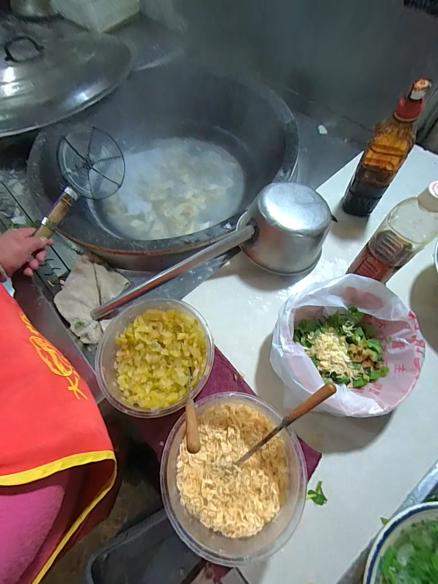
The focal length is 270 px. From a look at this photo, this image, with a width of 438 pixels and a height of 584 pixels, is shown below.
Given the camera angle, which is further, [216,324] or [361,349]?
[216,324]

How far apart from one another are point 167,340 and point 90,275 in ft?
0.89

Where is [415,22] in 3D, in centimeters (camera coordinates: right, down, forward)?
(33.5, -45.9, 45.6)

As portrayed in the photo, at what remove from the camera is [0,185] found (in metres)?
0.69

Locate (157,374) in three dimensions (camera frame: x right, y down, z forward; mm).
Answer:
(-87, 116, 378)

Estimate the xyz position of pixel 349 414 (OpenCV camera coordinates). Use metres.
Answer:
(0.165, 0.155, 0.339)

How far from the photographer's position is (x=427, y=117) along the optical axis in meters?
0.63

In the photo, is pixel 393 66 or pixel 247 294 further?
pixel 393 66

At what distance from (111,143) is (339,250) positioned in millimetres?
545

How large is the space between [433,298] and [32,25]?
144.8 cm

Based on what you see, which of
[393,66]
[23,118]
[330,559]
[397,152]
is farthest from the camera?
[23,118]

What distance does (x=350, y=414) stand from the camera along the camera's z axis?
0.34 m

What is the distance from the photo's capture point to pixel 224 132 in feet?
2.52

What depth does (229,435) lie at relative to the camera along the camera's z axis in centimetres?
34.6

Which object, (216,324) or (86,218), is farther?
(86,218)

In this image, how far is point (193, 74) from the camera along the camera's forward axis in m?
0.71

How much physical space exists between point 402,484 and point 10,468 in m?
0.44

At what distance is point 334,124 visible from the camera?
689 mm

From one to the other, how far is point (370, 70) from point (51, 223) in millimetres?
770

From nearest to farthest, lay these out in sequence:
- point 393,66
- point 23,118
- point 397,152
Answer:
point 397,152 → point 393,66 → point 23,118

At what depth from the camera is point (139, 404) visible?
0.35 m

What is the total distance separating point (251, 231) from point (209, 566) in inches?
18.04

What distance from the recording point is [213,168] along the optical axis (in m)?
0.78
